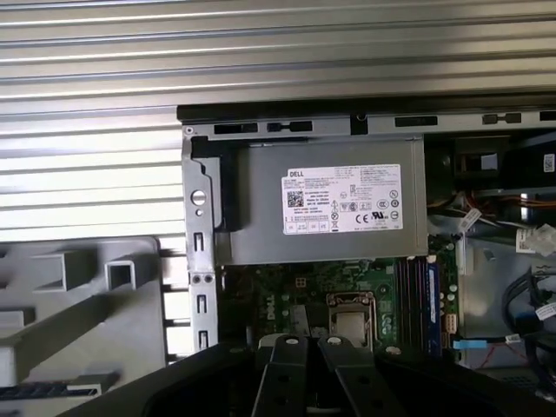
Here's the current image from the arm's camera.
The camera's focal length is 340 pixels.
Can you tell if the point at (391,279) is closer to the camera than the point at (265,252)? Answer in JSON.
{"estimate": false}
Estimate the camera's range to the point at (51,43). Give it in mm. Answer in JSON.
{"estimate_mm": 372}
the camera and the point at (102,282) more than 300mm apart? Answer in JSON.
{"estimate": true}
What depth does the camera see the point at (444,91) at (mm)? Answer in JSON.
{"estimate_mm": 369}
